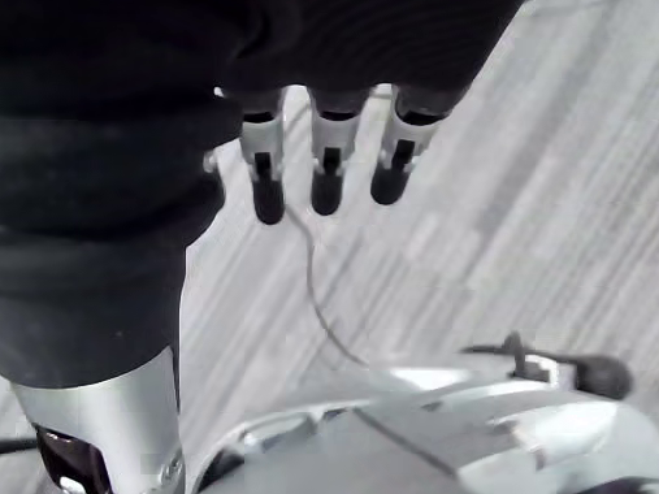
viewer distance to pixel (161, 376)	6.8cm
camera depth of pixel (164, 466)	7.9cm
pixel (9, 256) z distance from camera	4.6cm
